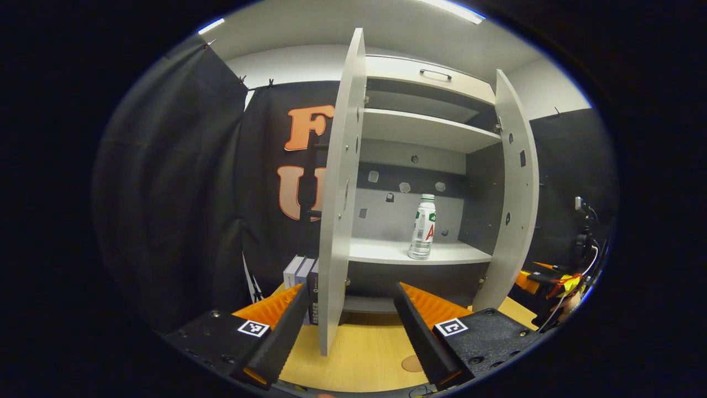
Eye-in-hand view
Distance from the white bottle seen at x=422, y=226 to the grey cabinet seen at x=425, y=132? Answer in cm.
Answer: 37 cm
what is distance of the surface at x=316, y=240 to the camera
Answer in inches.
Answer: 38 in
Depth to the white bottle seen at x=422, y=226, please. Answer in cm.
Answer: 45 cm
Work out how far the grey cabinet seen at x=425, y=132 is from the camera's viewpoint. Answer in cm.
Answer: 55 cm
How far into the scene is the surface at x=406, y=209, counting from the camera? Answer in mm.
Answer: 719 mm
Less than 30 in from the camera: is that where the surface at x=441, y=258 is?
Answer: yep
